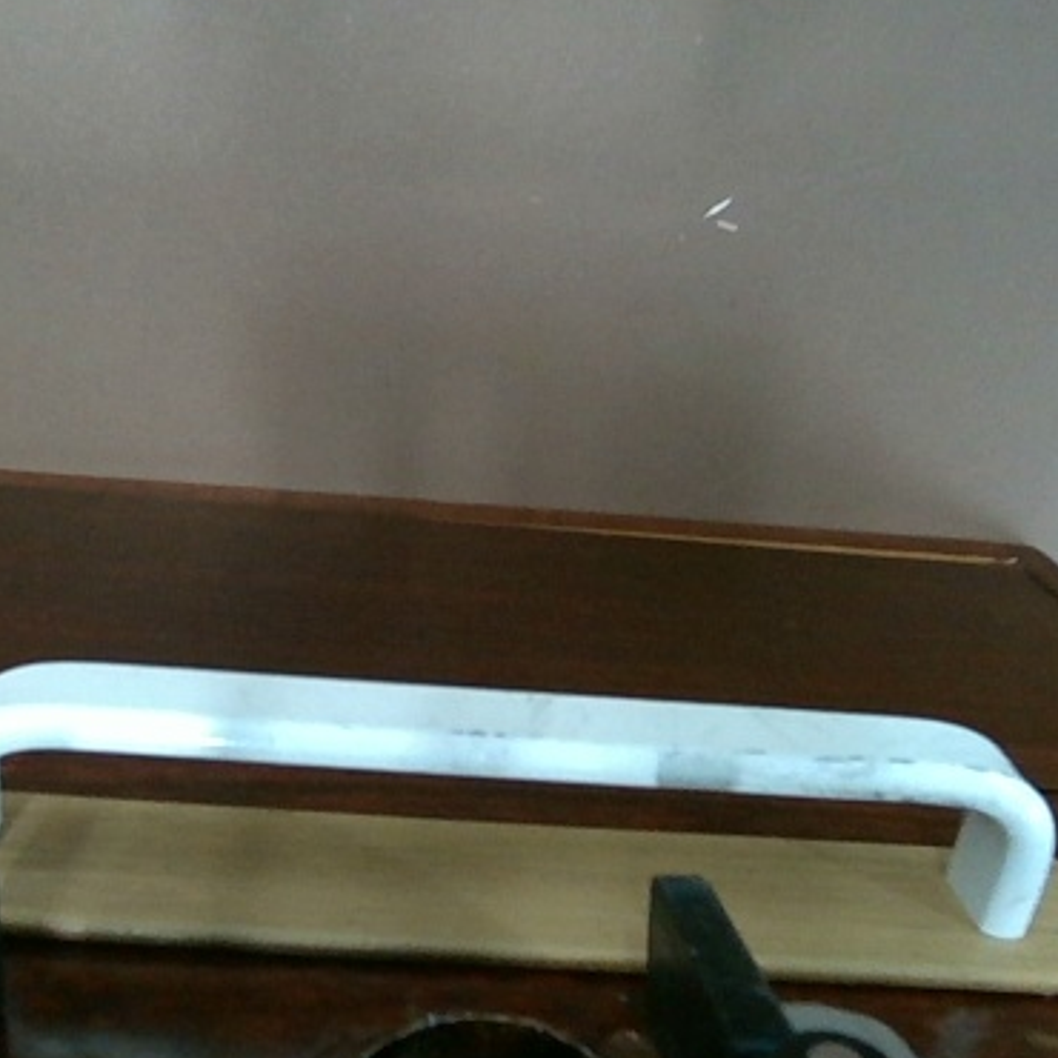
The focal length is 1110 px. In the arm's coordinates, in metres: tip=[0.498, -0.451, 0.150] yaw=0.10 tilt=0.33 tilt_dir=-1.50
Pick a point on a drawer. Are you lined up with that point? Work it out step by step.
Drawer: pixel (470, 879)
Spot straight below the gripper: (322, 934)
Gap right in the image ~ 0.022 m
Gap up in the image ~ 0.004 m
Image right, in the arm's axes = (cos(yaw), sin(yaw)) = (cos(0.10), sin(0.10)) = (0.995, 0.100)
Image up, in the arm's axes = (-sin(yaw), cos(yaw)) = (-0.100, 0.995)
Move = gap right * image right + gap up * image up = 0.022 * (0.995, 0.100) + 0.004 * (-0.100, 0.995) = (0.021, 0.006) m
Target = tip + move = (0.498, -0.451) + (0.021, 0.006) = (0.519, -0.445) m
Distance to move = sqrt(0.021**2 + 0.006**2) = 0.022 m
Lined up (within 0.02 m)? 0.022 >= 0.02, so no
